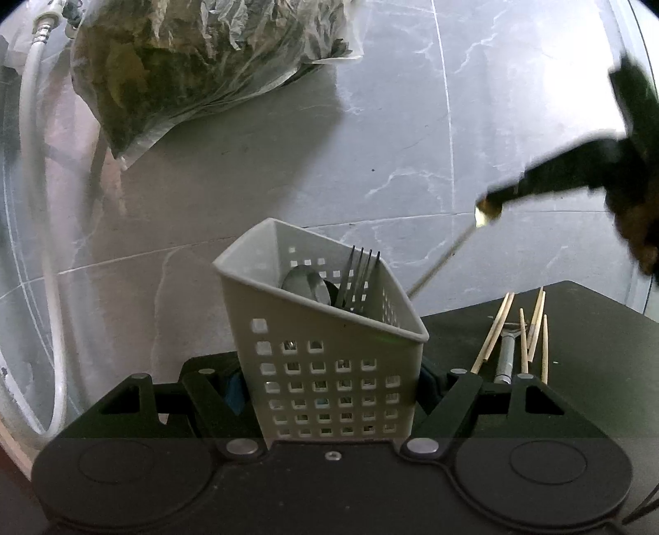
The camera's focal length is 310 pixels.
the worktop near (585, 325) z-depth ... 13.9 inches
closer one (the gold spoon near (445, 255), the point at (332, 521)) ... The point at (332, 521)
depth difference (the point at (94, 392) farther than the point at (587, 364)) ... 3.3 inches
the point at (529, 115) camera range ... 15.1 inches
measured depth of the point at (241, 338) ... 4.4 inches
spatial distance the gold spoon near (445, 255) to the worktop near (585, 325) ... 10.0 inches
more distant: the point at (412, 524) or the point at (568, 275) ... The point at (568, 275)
